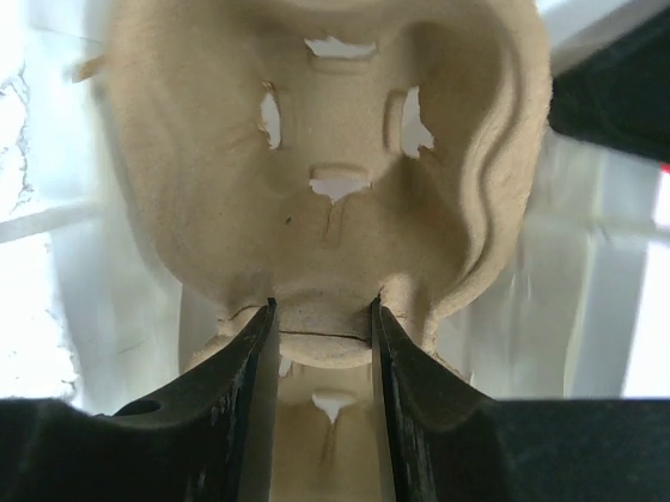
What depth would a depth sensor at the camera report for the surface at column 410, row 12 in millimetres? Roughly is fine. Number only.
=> 111
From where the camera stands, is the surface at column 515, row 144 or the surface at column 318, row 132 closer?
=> surface at column 515, row 144
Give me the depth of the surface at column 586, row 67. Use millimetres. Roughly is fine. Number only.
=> 97
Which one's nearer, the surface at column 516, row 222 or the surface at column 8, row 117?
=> surface at column 516, row 222
